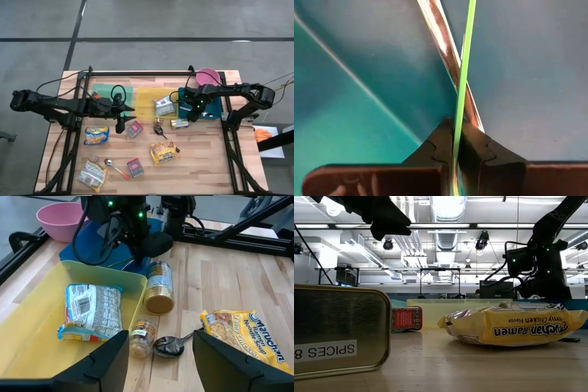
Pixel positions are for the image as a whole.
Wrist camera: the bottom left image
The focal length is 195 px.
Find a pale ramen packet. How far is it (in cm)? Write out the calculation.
Pixel: (94, 311)
Opposite edges: (65, 310), (121, 315)
Apparent size = sqrt((121 - 65)^2 + (315 - 310)^2) = 56 px
True size ≈ 9.7 cm
Distance = focal length * true size / apparent size = 195 * 9.7 / 56 = 33.8 cm
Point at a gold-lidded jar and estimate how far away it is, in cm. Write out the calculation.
Pixel: (159, 286)
Opposite edges: (146, 287), (172, 287)
Apparent size = 172 - 146 = 26 px
True size ≈ 5.2 cm
Distance = focal length * true size / apparent size = 195 * 5.2 / 26 = 39.0 cm
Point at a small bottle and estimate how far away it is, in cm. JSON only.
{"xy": [141, 337], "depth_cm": 31.5}
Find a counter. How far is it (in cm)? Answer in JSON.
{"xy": [239, 284], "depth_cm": 48.4}
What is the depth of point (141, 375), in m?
0.31
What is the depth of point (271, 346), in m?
0.32
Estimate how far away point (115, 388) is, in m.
0.07
